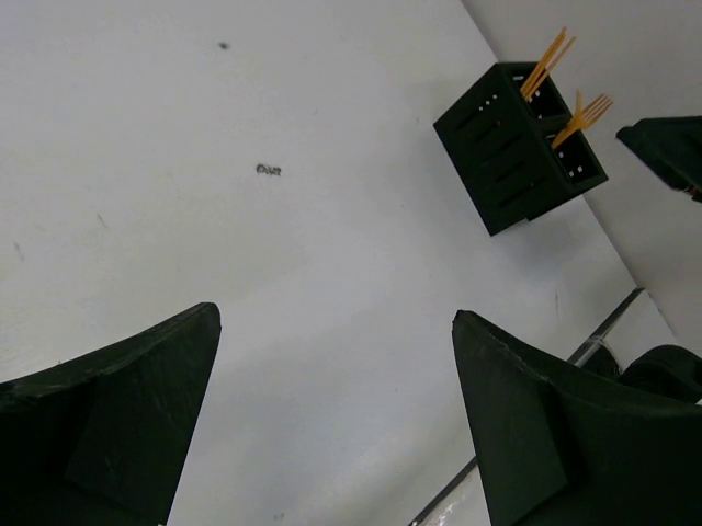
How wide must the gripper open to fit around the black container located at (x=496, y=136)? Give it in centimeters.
around 16.2 cm

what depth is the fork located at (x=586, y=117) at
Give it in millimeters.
around 565 mm

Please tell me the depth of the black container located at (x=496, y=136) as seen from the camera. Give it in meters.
around 0.556 m

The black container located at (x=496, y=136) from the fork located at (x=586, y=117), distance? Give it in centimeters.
around 12.7 cm

